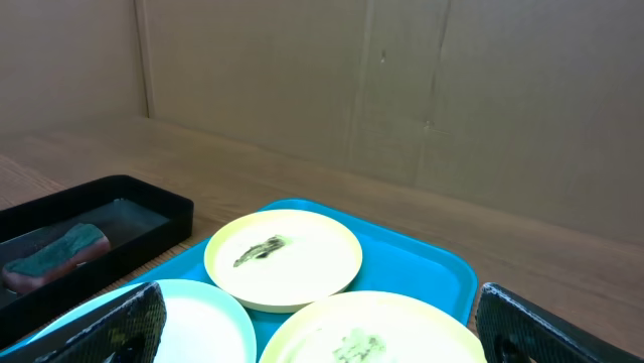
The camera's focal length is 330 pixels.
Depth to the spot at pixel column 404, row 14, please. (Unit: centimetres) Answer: 55.2
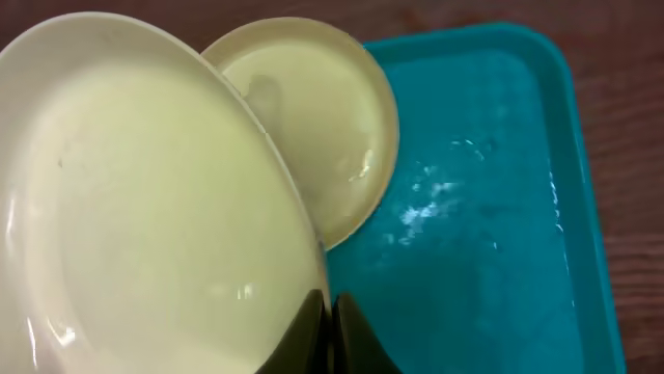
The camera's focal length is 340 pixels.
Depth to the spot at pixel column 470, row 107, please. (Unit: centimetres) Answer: 25.5
